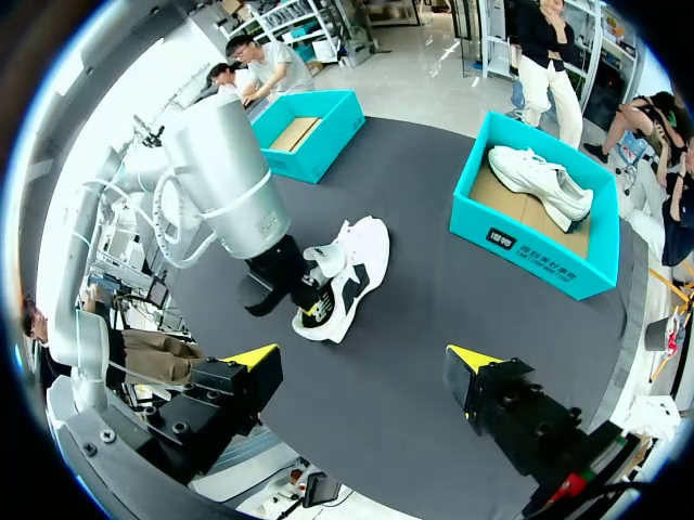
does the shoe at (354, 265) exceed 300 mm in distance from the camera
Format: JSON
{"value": true}

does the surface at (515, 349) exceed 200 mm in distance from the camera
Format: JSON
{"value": true}

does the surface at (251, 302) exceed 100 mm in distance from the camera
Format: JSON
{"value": true}

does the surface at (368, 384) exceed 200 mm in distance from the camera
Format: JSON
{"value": true}

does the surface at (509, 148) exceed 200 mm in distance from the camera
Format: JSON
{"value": true}

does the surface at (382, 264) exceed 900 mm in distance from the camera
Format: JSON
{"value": false}

